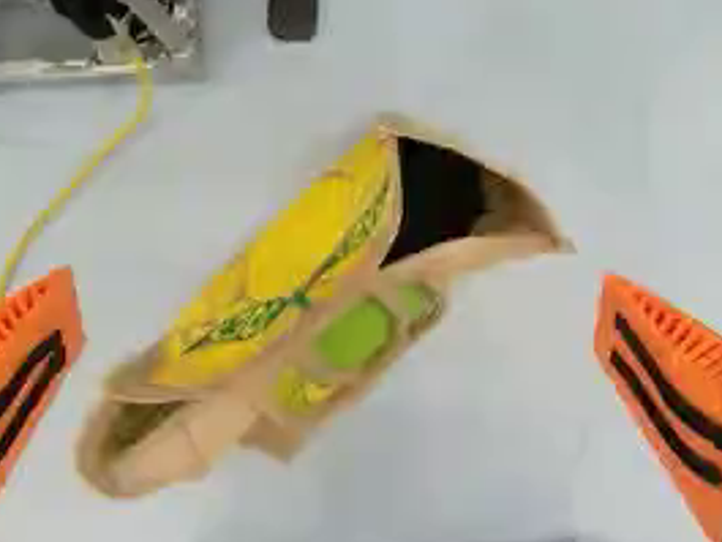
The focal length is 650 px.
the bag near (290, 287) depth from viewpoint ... 0.695 meters
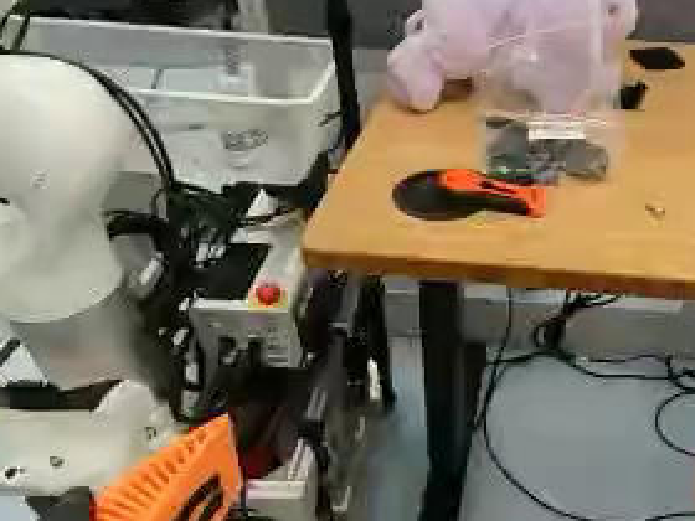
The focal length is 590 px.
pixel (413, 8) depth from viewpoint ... 1.048 meters
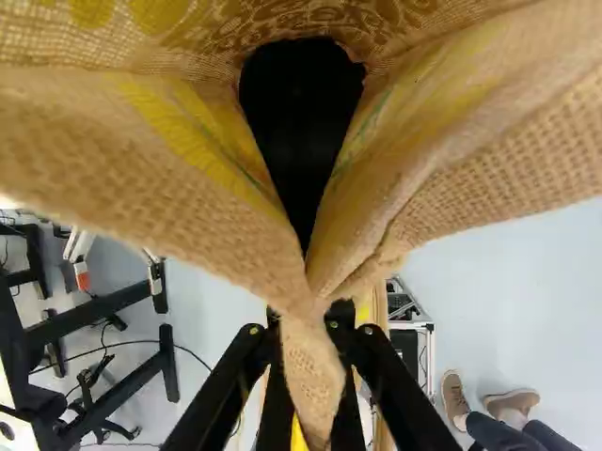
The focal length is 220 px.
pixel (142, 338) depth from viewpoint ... 1.611 meters
